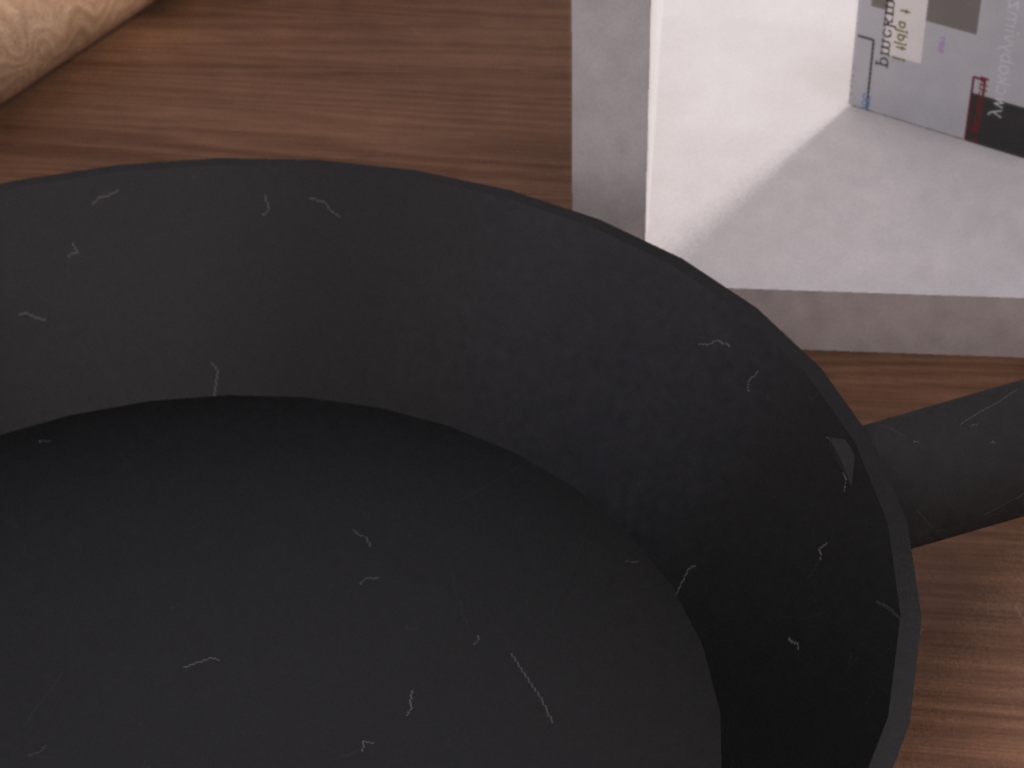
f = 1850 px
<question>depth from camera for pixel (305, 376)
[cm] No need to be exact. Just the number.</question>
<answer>38</answer>
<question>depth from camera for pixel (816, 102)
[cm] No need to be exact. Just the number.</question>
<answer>46</answer>
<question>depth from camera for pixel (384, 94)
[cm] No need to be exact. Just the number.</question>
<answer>50</answer>
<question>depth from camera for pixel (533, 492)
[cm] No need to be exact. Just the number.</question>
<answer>36</answer>
